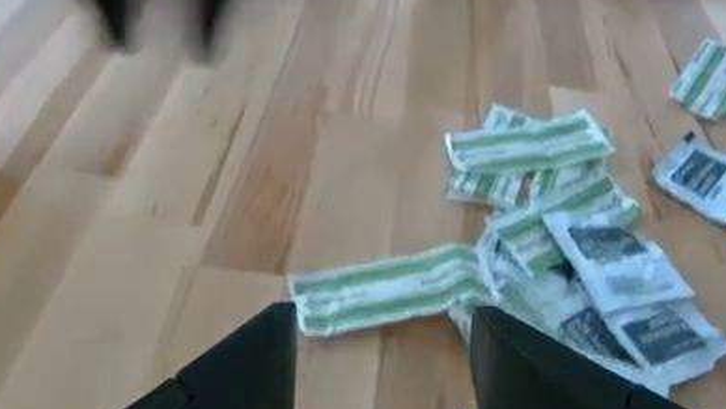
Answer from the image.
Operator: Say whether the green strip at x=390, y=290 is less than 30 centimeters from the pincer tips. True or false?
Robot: True.
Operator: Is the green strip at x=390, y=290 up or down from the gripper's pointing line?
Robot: Down.
